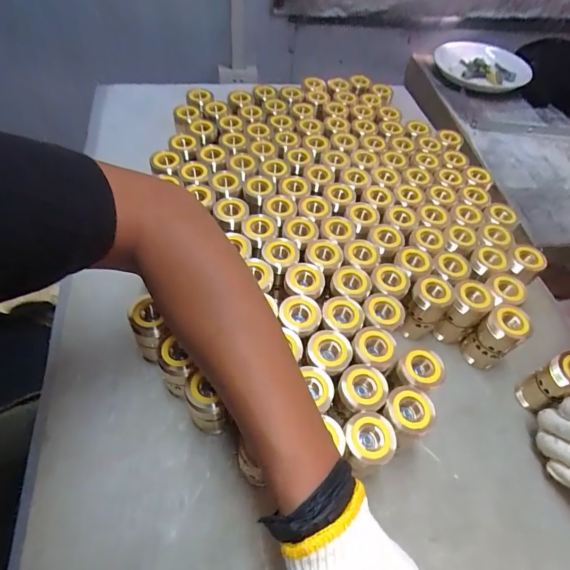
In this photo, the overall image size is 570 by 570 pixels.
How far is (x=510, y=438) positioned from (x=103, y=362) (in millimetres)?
415

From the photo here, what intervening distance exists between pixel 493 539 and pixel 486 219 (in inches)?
13.61

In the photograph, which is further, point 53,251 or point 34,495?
point 34,495

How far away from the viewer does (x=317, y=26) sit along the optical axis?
81.1 centimetres

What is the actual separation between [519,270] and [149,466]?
0.443 metres

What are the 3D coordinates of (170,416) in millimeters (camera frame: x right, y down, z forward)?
(-107, 123, 358)

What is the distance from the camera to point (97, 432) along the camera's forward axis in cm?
34.6

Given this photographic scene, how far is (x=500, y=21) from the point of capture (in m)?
1.000

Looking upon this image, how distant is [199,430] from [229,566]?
10.8 cm

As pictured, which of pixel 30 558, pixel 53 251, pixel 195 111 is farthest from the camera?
pixel 195 111

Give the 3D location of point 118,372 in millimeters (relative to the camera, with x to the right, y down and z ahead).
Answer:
(-164, 86, 378)

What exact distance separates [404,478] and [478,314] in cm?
18.1

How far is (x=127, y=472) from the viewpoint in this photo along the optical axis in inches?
12.99

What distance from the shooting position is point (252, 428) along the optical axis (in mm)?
224

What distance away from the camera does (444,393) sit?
1.300 ft

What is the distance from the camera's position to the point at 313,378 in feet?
1.075

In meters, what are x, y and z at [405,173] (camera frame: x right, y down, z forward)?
(0.164, -0.151, 0.518)

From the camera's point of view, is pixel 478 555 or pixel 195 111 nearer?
pixel 478 555

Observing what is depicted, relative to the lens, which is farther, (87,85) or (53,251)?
(87,85)

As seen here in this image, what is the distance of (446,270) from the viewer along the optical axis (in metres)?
0.420

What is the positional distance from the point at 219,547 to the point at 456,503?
21.1cm

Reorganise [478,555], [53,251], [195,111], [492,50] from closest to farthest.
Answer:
[53,251] → [478,555] → [195,111] → [492,50]

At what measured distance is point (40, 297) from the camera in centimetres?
65.3
